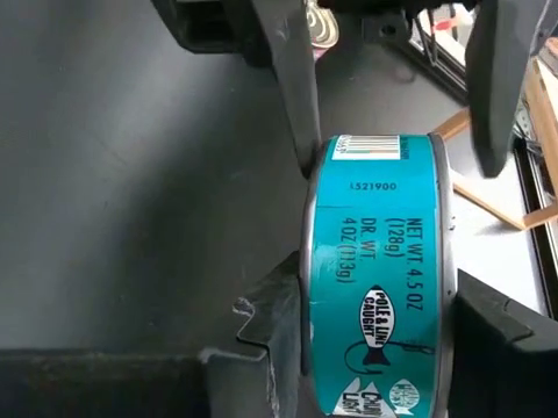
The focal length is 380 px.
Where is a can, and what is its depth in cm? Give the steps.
Position in the image: (377, 274)
Opposite edges: (300, 276), (456, 276)
Size in pixels = 456 - 300 = 156 px
Physical size: about 3.4 cm
Depth = focal length * physical size / size in pixels = 380 * 3.4 / 156 = 8.3 cm
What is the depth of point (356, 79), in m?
0.465
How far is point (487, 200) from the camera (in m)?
0.533
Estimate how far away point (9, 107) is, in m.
0.223
